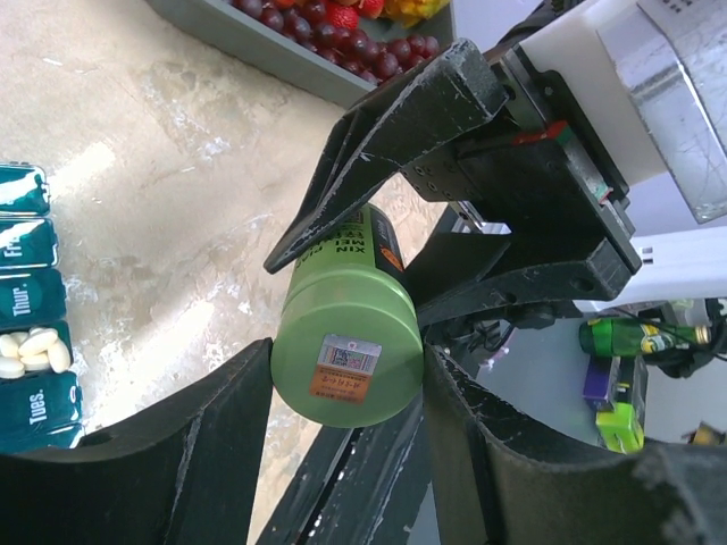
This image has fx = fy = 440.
[INFO] closest between the surface at [49, 34] and the surface at [448, 167]: surface at [448, 167]
[INFO] the surface at [151, 386] observed depth (centimeters): 29.0
[INFO] depth at the surface at [57, 136] (centimeters): 27.0
[INFO] the surface at [283, 275] or the surface at [451, 273] in front: surface at [451, 273]
[INFO] estimated depth of the surface at [319, 99] (centimeters): 43.1
[INFO] the surface at [151, 386] → the surface at [49, 34] length (centimeters): 23.2
